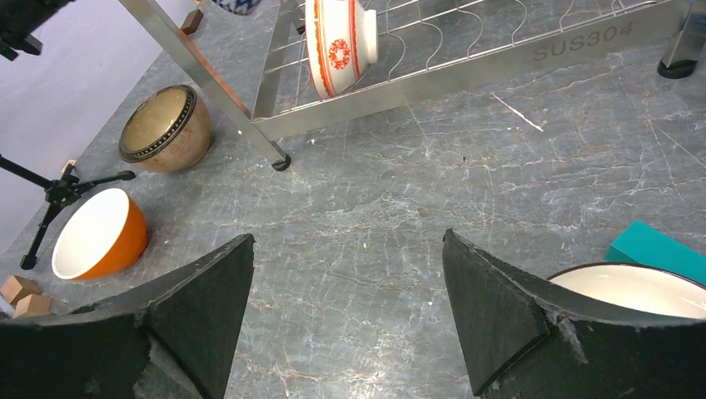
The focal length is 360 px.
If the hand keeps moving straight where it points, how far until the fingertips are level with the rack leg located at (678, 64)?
The rack leg located at (678, 64): 185 millimeters.
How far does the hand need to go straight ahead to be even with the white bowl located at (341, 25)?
I'd say 236 millimeters.
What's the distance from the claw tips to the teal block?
The teal block is 196 millimeters away.
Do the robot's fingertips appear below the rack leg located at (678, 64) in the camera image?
Yes.
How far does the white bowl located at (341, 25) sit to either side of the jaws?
That's 7 millimeters to the left.
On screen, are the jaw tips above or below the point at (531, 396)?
In the camera image, the jaw tips are above the point at (531, 396).
